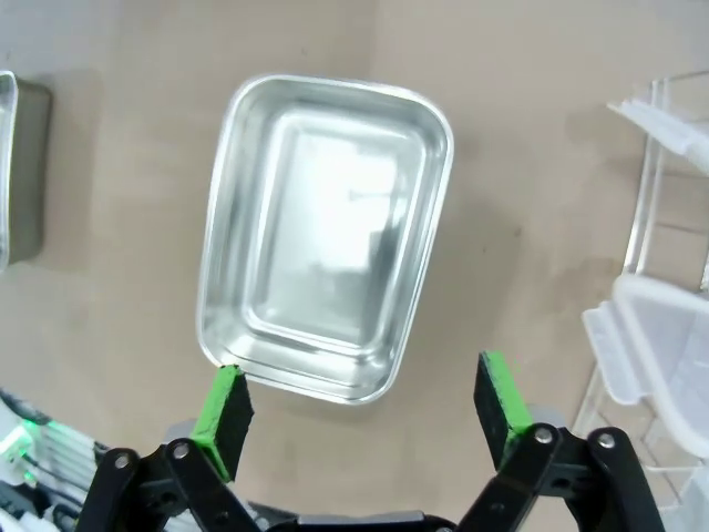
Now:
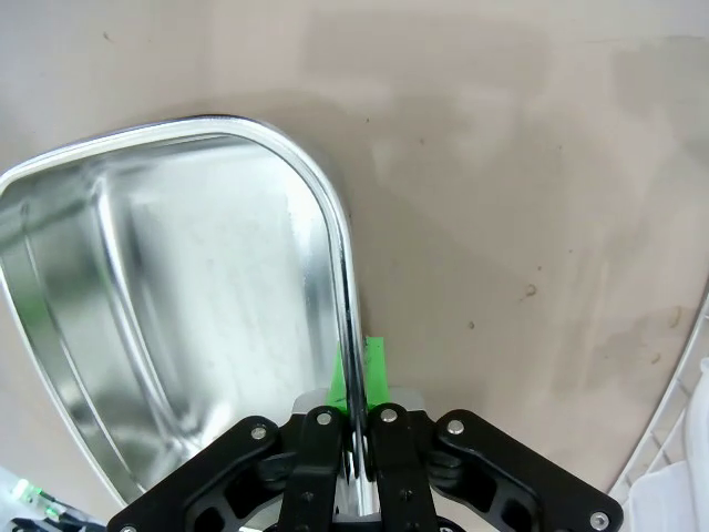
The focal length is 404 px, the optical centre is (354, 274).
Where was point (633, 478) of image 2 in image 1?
[593, 408]
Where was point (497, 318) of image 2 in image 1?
[500, 245]
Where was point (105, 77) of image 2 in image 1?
[299, 70]
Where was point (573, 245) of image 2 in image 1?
[542, 207]
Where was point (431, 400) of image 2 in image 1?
[456, 301]
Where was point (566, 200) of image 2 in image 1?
[539, 181]
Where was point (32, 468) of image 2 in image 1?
[61, 390]
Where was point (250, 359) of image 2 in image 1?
[349, 256]
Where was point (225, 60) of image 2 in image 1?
[377, 82]
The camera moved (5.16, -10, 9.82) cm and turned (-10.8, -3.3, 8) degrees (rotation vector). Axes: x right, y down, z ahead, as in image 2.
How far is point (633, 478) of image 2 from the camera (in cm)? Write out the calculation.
Same point in image 1: (593, 408)
Lens distortion: too large to triangulate
Estimated depth ≈ 18.6 cm
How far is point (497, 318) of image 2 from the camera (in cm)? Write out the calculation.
Same point in image 1: (500, 245)
Lens distortion: too large to triangulate
Estimated depth ≈ 15.0 cm
